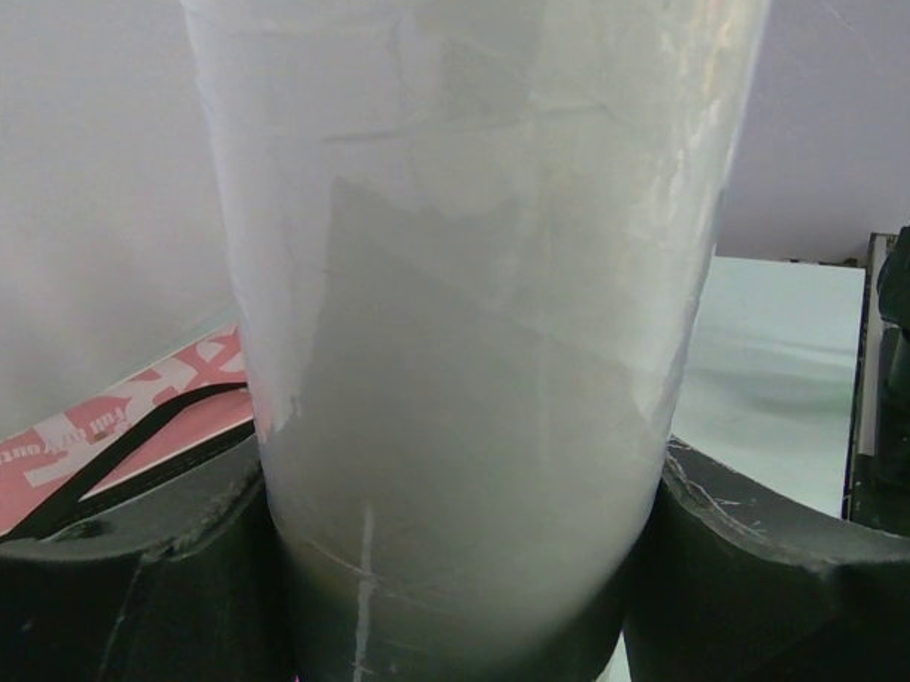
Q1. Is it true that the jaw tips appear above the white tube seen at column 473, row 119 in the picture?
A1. no

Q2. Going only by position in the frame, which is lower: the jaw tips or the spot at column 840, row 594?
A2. the spot at column 840, row 594

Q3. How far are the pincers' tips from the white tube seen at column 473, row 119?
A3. 99mm

